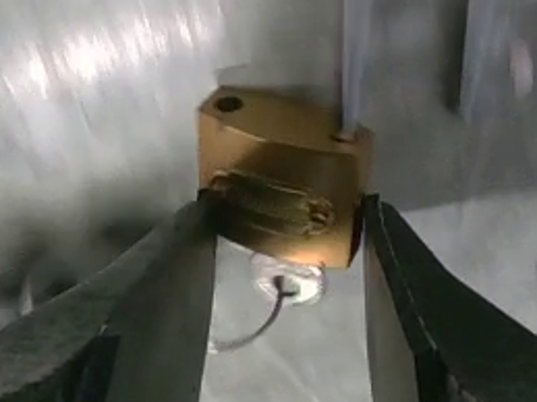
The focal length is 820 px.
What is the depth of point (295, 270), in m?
0.164
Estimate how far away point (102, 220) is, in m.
0.164
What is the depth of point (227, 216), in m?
0.148
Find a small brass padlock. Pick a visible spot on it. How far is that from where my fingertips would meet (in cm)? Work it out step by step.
Where the fingertips would meet: pixel (286, 215), depth ~ 14.9 cm
Small brass padlock: pixel (285, 181), depth ~ 14.1 cm
Forward = object depth - fingertip depth = 14.1 - 14.9 = -0.8 cm
Right of the fingertips ~ 0.0 cm
Down from the fingertips ~ -0.7 cm
Distance = sqrt(forward**2 + right**2 + down**2) = sqrt((-0.8)**2 + 0.0**2 + (-0.7)**2) = 1.1 cm
